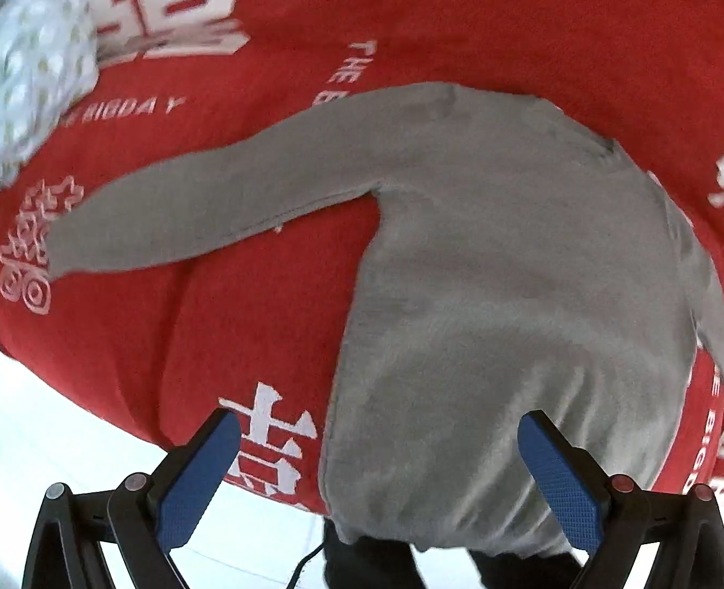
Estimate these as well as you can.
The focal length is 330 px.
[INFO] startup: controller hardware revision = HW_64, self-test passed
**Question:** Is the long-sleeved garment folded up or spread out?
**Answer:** Spread out

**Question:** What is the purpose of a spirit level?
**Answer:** A spirit level is used to check whether a surface is horizontal or vertical.

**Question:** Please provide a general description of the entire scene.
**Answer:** A grey long-sleeved garment lies on red fabric decorated with white characters and English lettering. Dark gripper fingers with blue pads are visible at the lower left and lower right. A pale tiled floor appears below, and a light patterned fabric is visible in the upper left corner.

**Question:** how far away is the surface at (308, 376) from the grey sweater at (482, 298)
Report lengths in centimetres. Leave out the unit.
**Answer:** 11.9

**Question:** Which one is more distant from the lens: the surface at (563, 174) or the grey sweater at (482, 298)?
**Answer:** surface at (563, 174)

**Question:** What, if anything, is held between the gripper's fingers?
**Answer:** Nothing is held

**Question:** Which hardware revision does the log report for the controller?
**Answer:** The log reports hardware revision HW_64.

